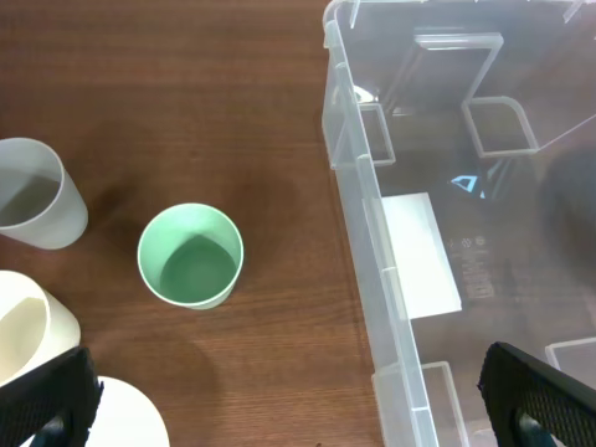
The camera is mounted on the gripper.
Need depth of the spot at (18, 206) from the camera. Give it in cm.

35.8 cm

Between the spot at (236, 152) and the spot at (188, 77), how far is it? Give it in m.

0.113 m

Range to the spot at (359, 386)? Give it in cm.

35.2 cm

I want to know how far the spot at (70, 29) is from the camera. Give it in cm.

46.7 cm

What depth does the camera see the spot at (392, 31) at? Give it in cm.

37.6 cm

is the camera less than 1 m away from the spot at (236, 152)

Yep

